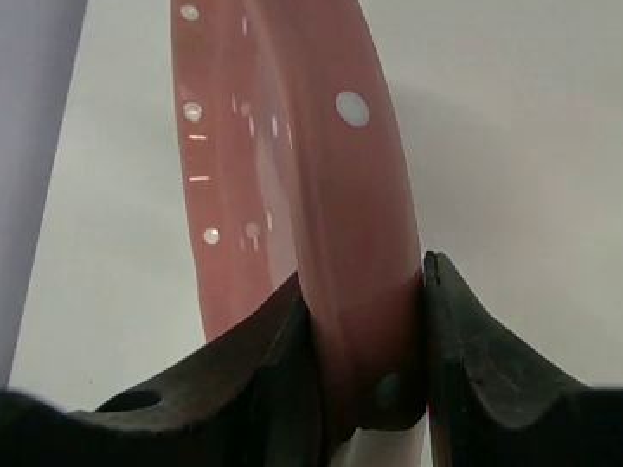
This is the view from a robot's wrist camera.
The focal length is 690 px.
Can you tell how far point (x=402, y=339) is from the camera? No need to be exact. approximately 5 inches
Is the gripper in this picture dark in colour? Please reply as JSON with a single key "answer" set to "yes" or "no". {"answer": "yes"}
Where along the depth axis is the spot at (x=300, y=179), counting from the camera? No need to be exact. approximately 5 inches
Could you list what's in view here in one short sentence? There is a reddish-pink object with pale spots, a dark gripper holding it, and a pale surface behind.
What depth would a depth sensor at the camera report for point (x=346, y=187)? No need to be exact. approximately 5 inches
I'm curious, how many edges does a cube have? Twelve edges
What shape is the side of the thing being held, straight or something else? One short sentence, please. It is long and gently curved.
